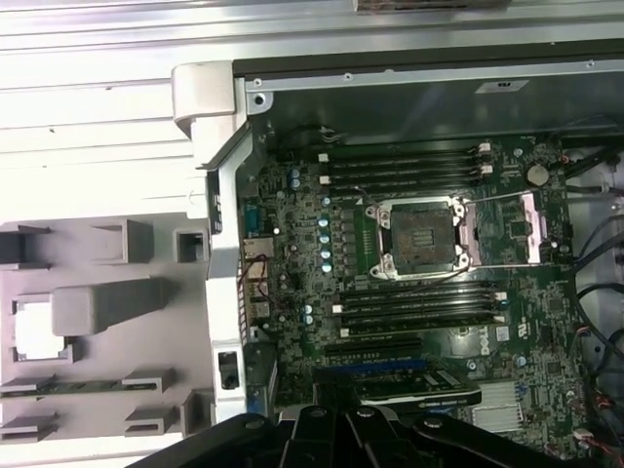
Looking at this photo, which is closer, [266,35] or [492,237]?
[492,237]

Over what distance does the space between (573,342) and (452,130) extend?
0.221m

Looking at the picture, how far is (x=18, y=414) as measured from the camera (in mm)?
357

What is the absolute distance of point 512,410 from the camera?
349 millimetres

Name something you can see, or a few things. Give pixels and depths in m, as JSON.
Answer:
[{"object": "fixture", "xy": [108, 312], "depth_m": 0.247}, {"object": "cpu", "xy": [36, 327], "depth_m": 0.348}]

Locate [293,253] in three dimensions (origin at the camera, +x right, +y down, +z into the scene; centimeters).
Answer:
(-1.5, 1.3, 35.8)

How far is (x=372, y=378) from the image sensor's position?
32.4 centimetres

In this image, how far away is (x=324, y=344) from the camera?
355 millimetres

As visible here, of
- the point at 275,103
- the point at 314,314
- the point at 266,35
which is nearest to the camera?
the point at 275,103

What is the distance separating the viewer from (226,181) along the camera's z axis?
224mm

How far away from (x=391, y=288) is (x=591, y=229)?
8.34 inches

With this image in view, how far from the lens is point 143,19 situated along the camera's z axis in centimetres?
38.6

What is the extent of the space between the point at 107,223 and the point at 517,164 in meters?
0.379

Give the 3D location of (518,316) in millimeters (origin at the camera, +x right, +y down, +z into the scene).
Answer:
(195, 72, 360)

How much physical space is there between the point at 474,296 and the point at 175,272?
28.0 centimetres

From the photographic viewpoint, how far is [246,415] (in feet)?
0.373

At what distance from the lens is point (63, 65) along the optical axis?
381 mm

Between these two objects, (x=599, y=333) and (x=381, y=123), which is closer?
(x=381, y=123)
